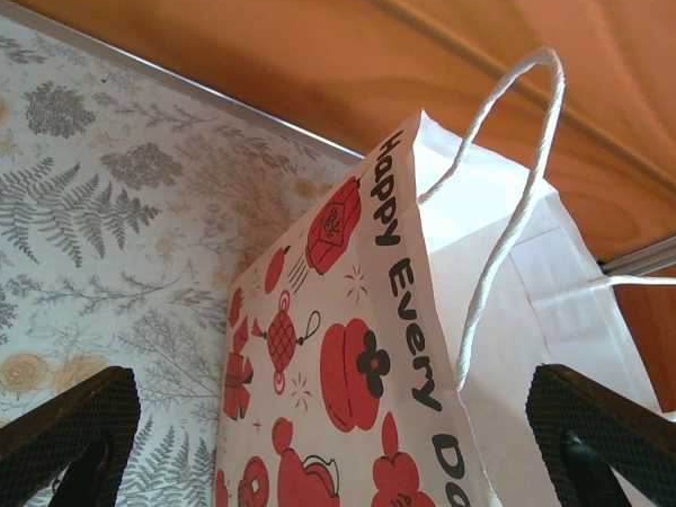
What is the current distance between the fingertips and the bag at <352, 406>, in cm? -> 12.9
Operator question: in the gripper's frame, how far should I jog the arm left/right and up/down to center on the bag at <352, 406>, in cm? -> right 1.0 / down 9.7
